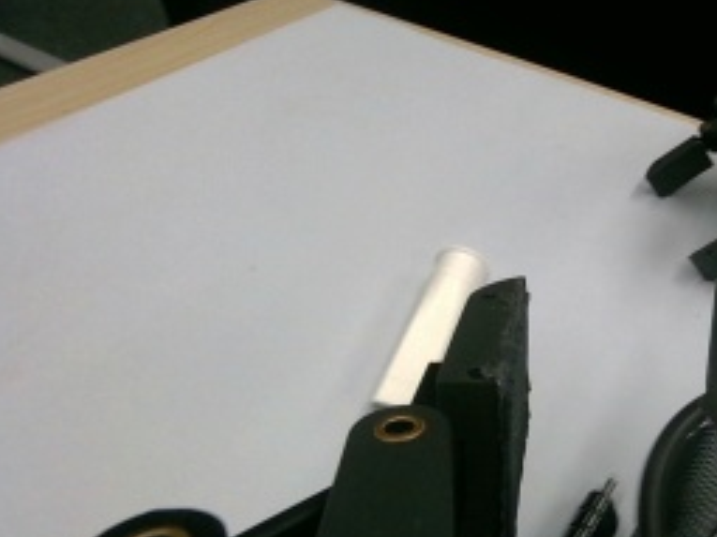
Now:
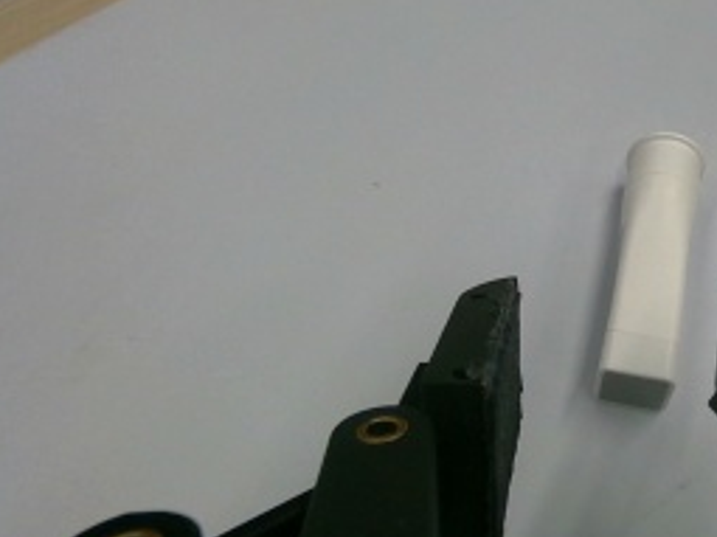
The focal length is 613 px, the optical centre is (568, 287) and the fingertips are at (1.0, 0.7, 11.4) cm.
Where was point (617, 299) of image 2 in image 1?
[396, 357]
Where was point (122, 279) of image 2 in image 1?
[49, 320]
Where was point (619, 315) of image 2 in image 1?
[394, 367]
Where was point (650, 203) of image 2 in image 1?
[434, 295]
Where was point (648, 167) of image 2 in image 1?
[439, 270]
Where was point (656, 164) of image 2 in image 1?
[446, 268]
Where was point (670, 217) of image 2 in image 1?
[447, 305]
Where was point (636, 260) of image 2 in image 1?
[414, 332]
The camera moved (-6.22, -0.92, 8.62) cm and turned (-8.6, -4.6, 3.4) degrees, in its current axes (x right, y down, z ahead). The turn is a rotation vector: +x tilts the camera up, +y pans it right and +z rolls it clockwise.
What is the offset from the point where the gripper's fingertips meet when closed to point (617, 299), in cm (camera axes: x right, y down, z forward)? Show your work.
Match in image 1: (396, 357)
Lens distortion: small
Corrected for the turn = (396, 357) rotated by (8.6, 4.6, -3.4) degrees = (451, 273)
Shift in x = 451 - 617 = -166 px
Pixels from centre = 451 - 568 = -117 px
Depth = (focal length * move right - pixels from centre * move ahead) / shift = (613 * (-6.22) - (-117) * 8.62) / (-166) = (-3812.86 - (-1008.54)) / (-166) = -2804.32 / (-166) = 16.9 cm
Right of the camera = (x - centre x) * depth / focal length = (617 - 568) * 16.9 / 613 = 1.4 cm
Down from the camera = (y - centre y) * depth / focal length = (299 - 287) * 16.9 / 613 = 0.3 cm
From the fingertips = (right, down, depth) - fingertips = (1.4, 0.3, 16.9) - (1.0, 0.7, 11.4) = (0.4, -0.4, 5.5) cm
Between the fingers? no
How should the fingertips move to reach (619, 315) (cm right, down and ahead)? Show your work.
Match in image 1: (394, 367)
Lens distortion: small
Corrected for the turn = (394, 367) rotated by (8.6, 4.6, -3.4) degrees = (450, 282)
Shift in x = 450 - 619 = -169 px
Pixels from centre = 450 - 568 = -118 px
Depth = (focal length * move right - pixels from centre * move ahead) / shift = (613 * (-6.22) - (-118) * 8.62) / (-169) = (-3812.86 - (-1017.16)) / (-169) = -2795.7 / (-169) = 16.5 cm
Right of the camera = (x - centre x) * depth / focal length = (619 - 568) * 16.5 / 613 = 1.4 cm
Down from the camera = (y - centre y) * depth / focal length = (315 - 287) * 16.5 / 613 = 0.8 cm
From the fingertips = (right, down, depth) - fingertips = (1.4, 0.8, 16.5) - (1.0, 0.7, 11.4) = (0.4, 0.1, 5.1) cm
Between the fingers? no
